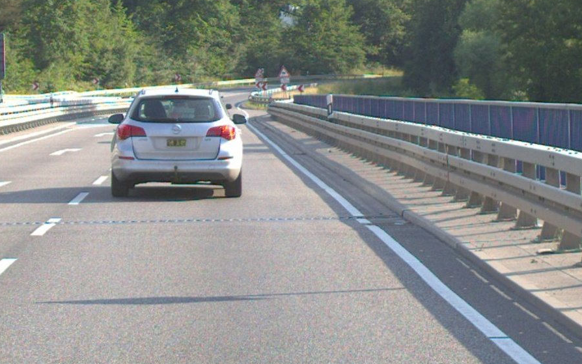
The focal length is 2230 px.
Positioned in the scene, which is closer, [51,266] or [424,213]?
[51,266]

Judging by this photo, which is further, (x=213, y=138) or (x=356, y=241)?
(x=213, y=138)

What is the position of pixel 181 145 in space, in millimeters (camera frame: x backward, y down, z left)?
(-28598, -461, 1411)

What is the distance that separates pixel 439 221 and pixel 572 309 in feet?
30.6

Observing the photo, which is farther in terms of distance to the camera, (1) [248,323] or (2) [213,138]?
(2) [213,138]

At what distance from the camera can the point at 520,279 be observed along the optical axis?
17.2m

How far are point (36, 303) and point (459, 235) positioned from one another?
299 inches

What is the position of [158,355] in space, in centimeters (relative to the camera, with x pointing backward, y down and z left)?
(-1248, 97, 74)

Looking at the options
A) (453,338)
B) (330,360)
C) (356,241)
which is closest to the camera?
(330,360)

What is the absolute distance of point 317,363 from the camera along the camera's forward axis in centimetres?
1231

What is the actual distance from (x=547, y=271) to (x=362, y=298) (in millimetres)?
1925

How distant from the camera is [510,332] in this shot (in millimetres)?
13838

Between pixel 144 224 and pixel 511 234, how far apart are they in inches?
181

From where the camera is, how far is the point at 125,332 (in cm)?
1370

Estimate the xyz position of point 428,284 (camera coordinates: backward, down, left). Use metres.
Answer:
(-16.99, 0.77, -1.05)

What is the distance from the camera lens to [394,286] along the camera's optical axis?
1692 cm

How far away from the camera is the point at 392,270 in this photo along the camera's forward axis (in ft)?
59.5

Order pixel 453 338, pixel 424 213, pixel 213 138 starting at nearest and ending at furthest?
pixel 453 338 → pixel 424 213 → pixel 213 138

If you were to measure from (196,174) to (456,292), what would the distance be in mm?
12736

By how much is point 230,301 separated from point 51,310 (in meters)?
1.38

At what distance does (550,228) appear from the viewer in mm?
21393

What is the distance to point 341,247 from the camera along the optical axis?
20337mm

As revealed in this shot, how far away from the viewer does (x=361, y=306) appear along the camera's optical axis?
15381 millimetres
